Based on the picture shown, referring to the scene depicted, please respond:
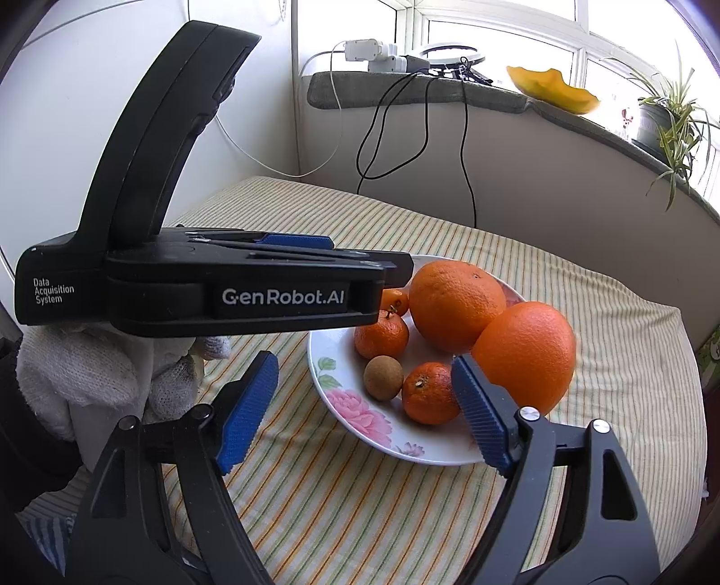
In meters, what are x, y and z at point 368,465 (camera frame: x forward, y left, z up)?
(0.142, -0.004, -0.109)

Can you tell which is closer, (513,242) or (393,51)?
(513,242)

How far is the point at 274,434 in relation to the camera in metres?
0.152

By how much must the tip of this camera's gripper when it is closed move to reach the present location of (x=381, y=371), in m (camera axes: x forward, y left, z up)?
(0.032, -0.010, -0.015)

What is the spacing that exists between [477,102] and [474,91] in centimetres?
2.1

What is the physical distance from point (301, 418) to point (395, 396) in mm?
64

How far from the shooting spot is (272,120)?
477 millimetres

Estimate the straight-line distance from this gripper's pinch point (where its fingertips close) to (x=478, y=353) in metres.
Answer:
0.063

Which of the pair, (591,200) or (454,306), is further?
(591,200)

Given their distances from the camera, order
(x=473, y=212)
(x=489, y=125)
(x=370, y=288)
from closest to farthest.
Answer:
(x=370, y=288) → (x=489, y=125) → (x=473, y=212)

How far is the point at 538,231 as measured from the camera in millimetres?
421

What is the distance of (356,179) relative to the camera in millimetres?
523

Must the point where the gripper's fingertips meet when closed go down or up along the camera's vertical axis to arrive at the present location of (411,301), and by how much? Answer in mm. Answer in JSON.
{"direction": "up", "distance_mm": 25}

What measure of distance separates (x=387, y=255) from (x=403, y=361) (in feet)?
0.304

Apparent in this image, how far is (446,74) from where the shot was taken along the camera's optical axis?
418mm

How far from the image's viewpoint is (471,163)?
16.21 inches

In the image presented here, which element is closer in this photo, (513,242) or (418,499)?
(418,499)

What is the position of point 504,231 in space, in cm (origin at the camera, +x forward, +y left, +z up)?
(46.0, -26.5, 9.9)

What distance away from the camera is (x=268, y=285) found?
0.068m

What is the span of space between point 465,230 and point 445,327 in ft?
0.687

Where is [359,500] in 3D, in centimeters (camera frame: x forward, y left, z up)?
(12.5, 0.1, -12.5)

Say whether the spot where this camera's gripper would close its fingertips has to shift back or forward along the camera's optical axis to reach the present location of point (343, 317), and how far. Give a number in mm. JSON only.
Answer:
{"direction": "back", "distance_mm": 46}

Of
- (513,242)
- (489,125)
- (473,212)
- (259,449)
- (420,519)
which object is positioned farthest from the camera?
(473,212)

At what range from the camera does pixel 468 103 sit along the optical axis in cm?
35.1

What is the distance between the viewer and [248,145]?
17.84 inches

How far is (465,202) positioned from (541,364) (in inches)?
16.32

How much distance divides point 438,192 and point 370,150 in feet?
0.494
